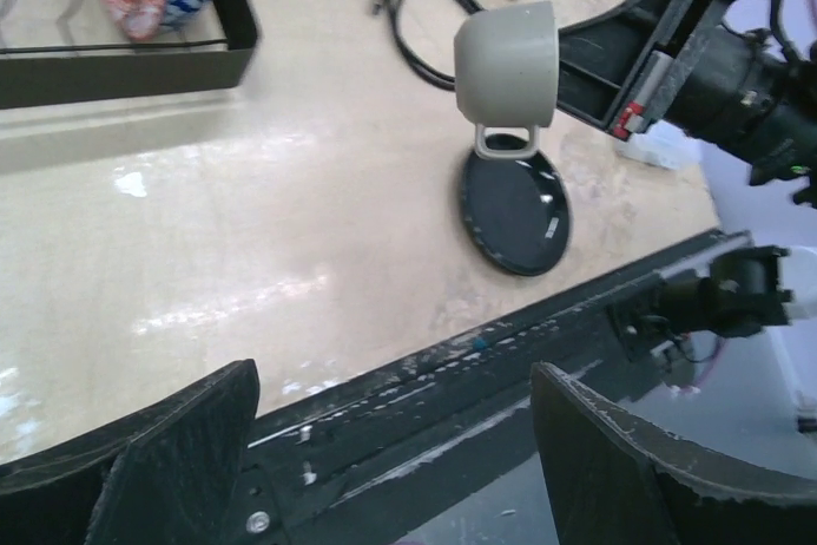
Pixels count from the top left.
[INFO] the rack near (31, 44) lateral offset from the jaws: 0.24 m left
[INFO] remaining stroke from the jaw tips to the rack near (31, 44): 0.25 m
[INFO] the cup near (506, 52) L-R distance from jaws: 0.05 m right
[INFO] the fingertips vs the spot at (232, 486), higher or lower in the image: higher
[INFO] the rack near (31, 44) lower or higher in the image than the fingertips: higher
